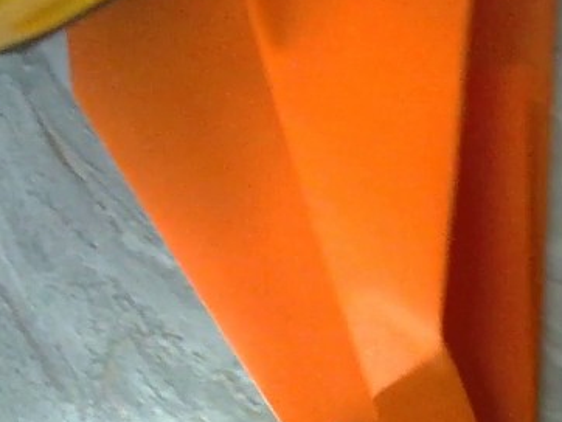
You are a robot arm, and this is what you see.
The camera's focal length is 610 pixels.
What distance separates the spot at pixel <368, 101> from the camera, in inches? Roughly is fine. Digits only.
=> 3
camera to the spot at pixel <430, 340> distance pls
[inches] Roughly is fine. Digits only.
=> 3
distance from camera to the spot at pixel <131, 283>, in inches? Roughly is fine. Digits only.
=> 5
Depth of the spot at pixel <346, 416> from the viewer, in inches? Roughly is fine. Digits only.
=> 4
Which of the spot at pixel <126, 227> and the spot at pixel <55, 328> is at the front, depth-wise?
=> spot at pixel <126, 227>
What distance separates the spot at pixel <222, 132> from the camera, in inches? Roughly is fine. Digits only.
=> 4
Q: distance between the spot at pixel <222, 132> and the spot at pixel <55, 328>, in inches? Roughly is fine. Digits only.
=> 3
